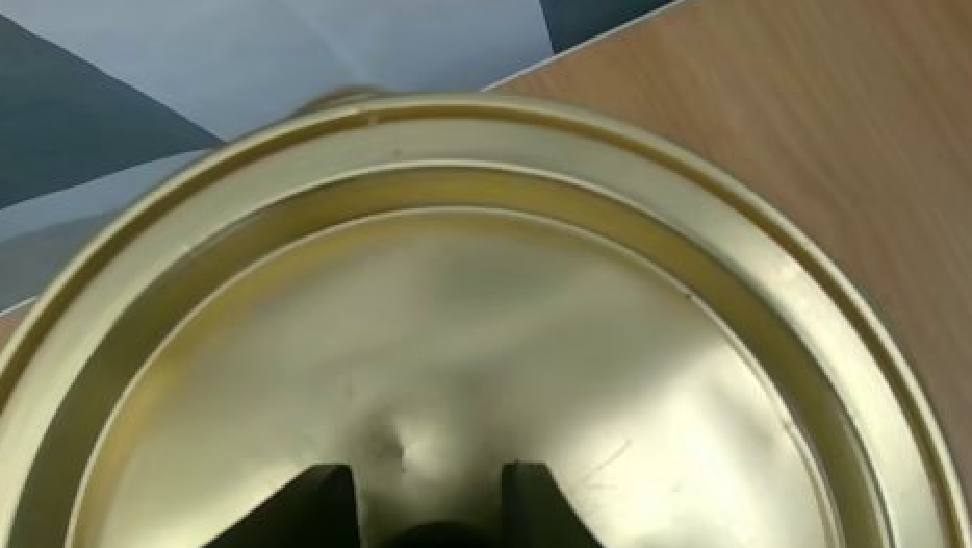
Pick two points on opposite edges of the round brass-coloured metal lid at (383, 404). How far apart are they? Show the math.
Actual size ≈ 16.8 cm
Opposite edges: (1, 360), (952, 471)
Size in the image = √((952 − 1)² + (471 − 360)²) = 957 px
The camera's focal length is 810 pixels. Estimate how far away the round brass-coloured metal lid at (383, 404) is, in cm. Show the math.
Distance = focal length × actual size / size in the image = 810 × 16.8 / 957 = 14.2 cm
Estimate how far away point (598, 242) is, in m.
0.157
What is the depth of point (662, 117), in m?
0.271
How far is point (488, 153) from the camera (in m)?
0.151
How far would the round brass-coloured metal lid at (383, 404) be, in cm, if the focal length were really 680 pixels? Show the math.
Distance = focal length × actual size / size in the image = 680 × 16.8 / 957 = 11.9 cm
